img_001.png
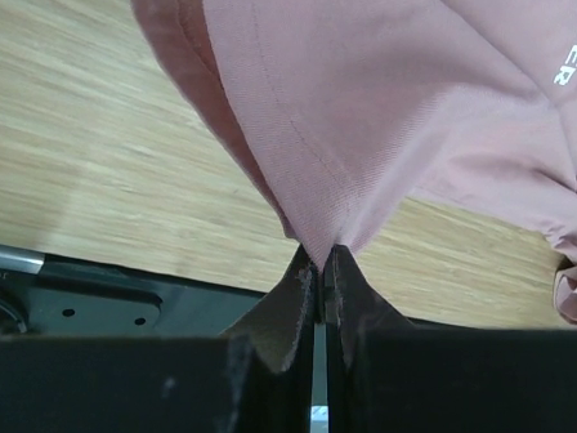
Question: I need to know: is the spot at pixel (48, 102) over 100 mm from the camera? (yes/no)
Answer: yes

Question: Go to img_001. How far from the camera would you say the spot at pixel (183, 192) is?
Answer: Around 280 mm.

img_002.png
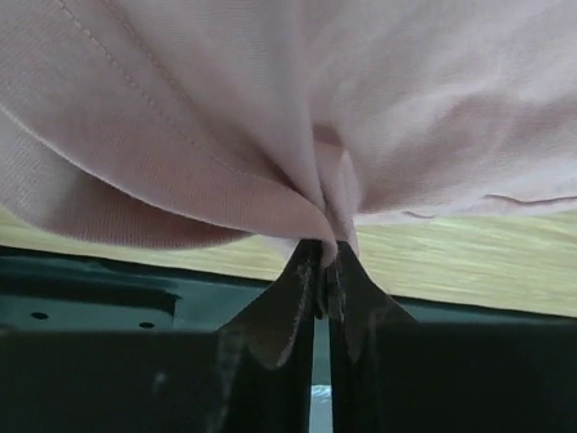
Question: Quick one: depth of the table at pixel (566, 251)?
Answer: I'd estimate 203 mm.

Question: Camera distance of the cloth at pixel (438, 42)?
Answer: It's roughly 121 mm from the lens.

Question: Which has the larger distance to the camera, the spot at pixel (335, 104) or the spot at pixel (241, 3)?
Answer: That's the spot at pixel (335, 104).

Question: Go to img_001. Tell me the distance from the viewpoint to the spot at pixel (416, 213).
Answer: Estimated at 346 mm.

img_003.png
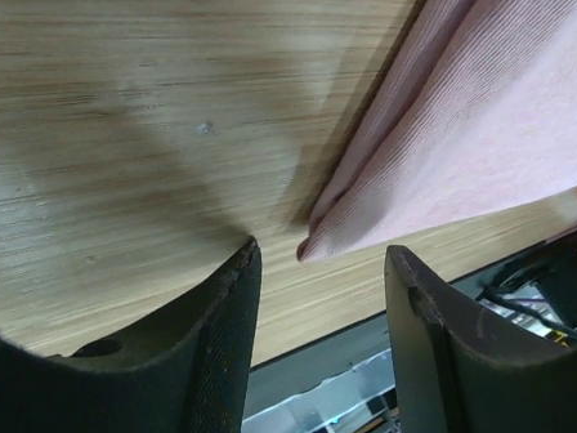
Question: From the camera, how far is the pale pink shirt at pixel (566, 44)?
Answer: The camera is 110 mm from the pale pink shirt at pixel (566, 44).

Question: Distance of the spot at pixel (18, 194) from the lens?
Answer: It's about 90 mm away.

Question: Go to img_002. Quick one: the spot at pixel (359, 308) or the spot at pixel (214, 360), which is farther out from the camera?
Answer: the spot at pixel (359, 308)

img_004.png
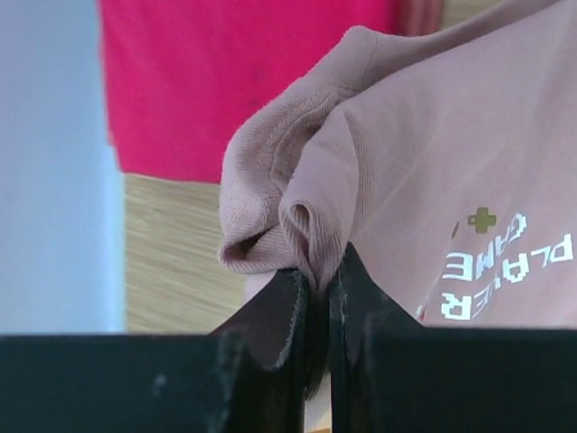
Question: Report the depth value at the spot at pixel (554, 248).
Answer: The camera is 233 mm from the spot at pixel (554, 248).

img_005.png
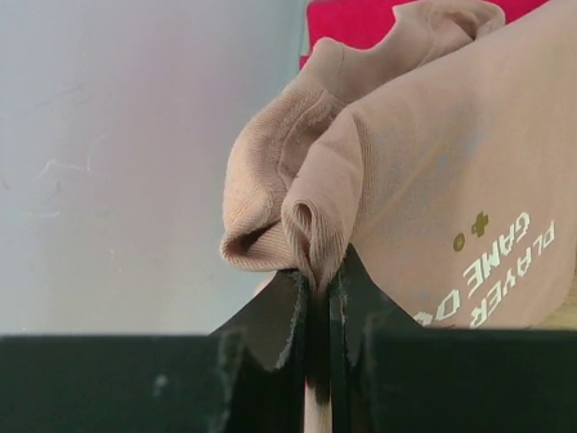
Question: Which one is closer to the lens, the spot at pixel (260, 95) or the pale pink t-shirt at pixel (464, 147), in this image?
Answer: The nearer one is the pale pink t-shirt at pixel (464, 147).

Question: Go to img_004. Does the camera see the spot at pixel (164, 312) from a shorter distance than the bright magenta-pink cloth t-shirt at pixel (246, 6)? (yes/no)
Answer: no

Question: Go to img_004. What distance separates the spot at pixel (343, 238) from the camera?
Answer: It's about 124 mm away.

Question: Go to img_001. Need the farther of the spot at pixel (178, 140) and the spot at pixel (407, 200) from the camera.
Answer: The spot at pixel (407, 200) sits farther back.

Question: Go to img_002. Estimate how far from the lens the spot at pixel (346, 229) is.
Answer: Close to 150 mm.

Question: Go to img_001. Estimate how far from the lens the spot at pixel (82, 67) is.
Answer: The spot at pixel (82, 67) sits about 226 mm away.

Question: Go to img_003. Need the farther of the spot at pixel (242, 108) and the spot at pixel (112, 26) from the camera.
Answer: The spot at pixel (242, 108), by depth.

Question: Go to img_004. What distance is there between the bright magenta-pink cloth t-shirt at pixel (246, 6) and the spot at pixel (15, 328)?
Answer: 335 mm or so.

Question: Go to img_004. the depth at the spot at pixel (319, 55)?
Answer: Estimated at 275 mm.

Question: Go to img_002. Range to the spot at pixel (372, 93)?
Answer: 133 mm, roughly.

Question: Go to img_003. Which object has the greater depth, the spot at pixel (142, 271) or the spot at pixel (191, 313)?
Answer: The spot at pixel (142, 271), by depth.

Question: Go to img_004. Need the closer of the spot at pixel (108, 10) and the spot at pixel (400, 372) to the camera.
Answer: The nearer one is the spot at pixel (400, 372).

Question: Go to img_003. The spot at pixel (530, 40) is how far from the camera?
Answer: Somewhere near 101 mm.

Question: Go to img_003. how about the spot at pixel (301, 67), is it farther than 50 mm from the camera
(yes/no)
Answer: yes

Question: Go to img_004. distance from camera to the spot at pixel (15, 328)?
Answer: That's 449 mm.

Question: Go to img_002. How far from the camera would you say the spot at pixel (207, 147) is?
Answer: The spot at pixel (207, 147) sits about 136 mm away.

